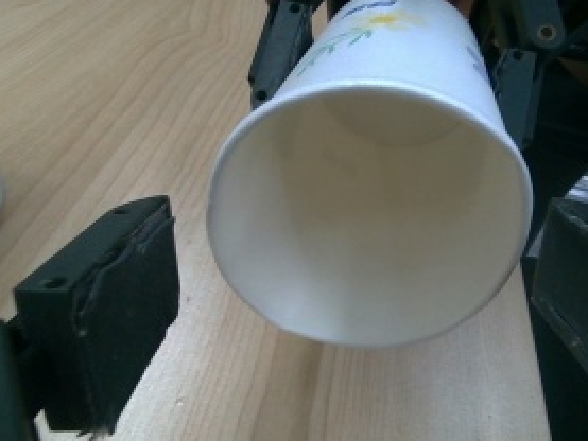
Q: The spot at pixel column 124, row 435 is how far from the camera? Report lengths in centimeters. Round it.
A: 15
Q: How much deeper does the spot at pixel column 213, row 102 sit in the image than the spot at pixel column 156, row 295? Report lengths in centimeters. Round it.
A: 19
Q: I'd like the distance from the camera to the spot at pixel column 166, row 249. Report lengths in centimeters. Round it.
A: 10
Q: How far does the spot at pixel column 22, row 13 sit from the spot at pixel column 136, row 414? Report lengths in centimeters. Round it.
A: 29
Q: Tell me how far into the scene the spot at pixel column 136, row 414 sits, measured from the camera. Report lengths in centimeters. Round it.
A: 15
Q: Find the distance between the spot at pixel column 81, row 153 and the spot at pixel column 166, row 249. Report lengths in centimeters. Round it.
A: 17
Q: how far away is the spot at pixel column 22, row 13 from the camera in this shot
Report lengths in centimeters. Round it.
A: 32
